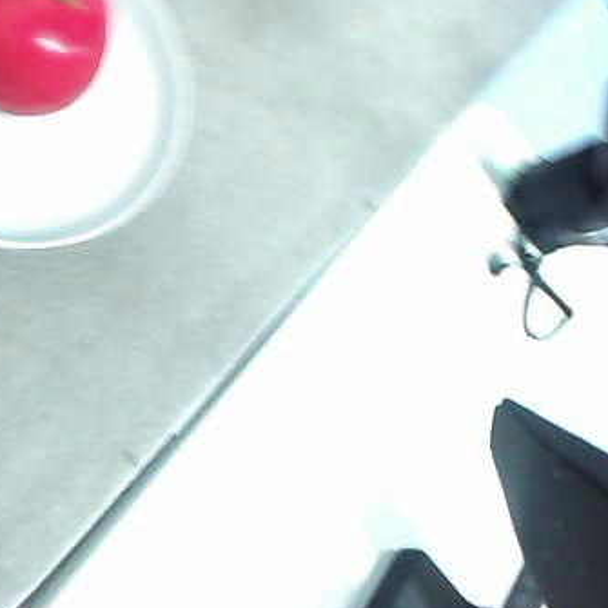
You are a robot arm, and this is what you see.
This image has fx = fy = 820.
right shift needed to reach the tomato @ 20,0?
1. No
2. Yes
1. No
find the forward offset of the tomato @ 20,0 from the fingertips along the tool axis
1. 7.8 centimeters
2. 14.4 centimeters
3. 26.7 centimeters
3. 26.7 centimeters
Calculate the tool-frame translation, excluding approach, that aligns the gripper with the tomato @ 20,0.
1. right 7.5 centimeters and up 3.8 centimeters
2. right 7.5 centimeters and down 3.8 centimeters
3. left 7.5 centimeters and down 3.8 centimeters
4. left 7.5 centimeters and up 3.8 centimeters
4. left 7.5 centimeters and up 3.8 centimeters
